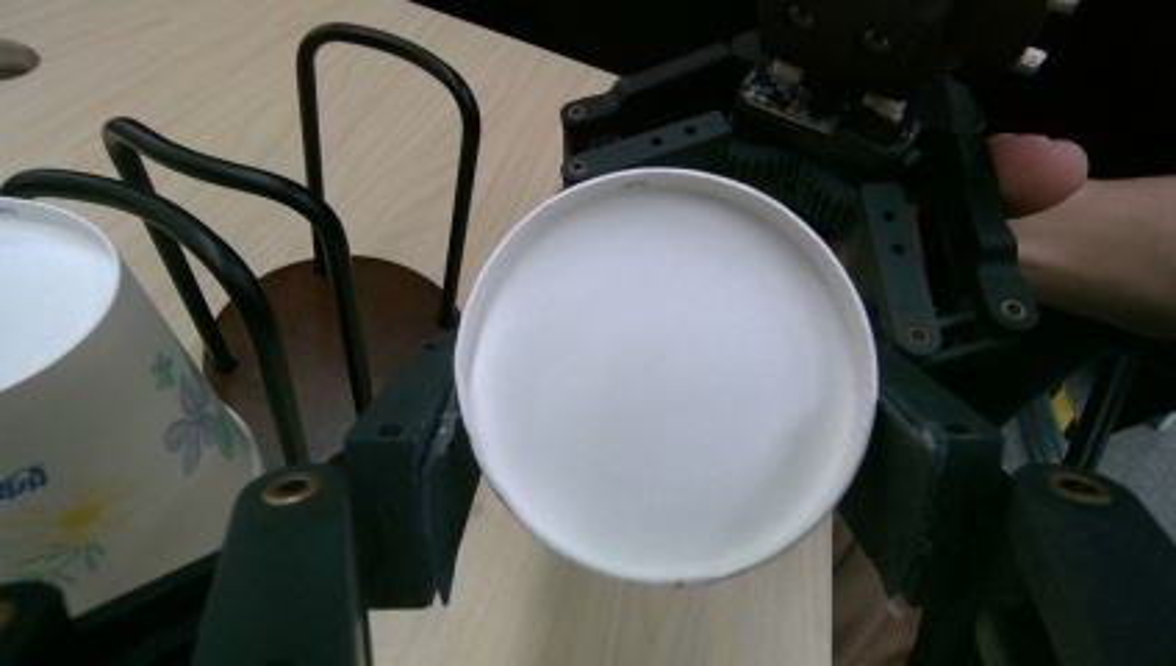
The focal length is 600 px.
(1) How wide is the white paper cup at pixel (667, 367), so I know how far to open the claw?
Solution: Around 0.054 meters.
